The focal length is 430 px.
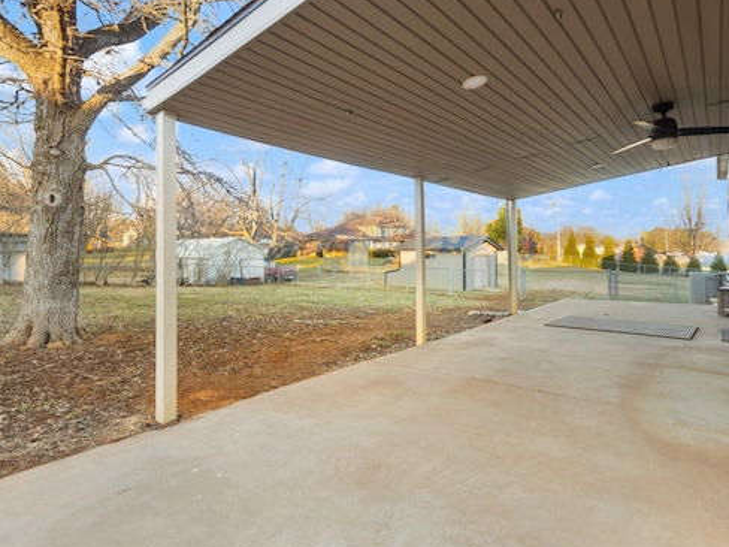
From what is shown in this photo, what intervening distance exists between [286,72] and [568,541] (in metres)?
3.05

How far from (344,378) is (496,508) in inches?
96.8

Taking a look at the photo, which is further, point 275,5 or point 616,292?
point 616,292

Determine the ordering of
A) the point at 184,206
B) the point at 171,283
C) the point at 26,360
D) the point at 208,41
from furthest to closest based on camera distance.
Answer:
the point at 184,206, the point at 26,360, the point at 171,283, the point at 208,41

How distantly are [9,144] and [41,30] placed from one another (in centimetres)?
366

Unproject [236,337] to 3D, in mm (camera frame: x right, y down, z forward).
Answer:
(-2065, 1037, 7332)

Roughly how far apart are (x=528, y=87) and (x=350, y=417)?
2.95 metres

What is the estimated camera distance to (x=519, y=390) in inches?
145

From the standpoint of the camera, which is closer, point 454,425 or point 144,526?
point 144,526

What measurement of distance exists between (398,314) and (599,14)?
26.8ft

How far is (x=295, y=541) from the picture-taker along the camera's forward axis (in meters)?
1.85

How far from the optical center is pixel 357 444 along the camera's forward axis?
2.77 metres

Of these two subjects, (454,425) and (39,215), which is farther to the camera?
(39,215)

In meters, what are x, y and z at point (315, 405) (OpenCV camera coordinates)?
(-0.38, 1.07, 3.56)

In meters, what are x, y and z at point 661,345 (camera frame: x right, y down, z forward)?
(3.80, 0.93, 5.14)

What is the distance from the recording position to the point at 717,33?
98.2 inches

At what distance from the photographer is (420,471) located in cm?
238

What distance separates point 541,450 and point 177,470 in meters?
2.13

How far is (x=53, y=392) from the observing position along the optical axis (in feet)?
14.0

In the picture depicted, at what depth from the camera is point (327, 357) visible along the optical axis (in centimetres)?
566

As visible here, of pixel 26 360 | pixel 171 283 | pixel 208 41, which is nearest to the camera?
pixel 208 41

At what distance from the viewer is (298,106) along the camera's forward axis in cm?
350

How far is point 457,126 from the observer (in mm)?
4128
